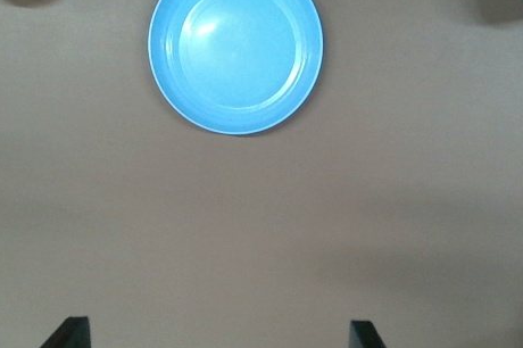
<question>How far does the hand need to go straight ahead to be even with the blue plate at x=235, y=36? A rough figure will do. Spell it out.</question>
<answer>Thirty-seven centimetres.</answer>
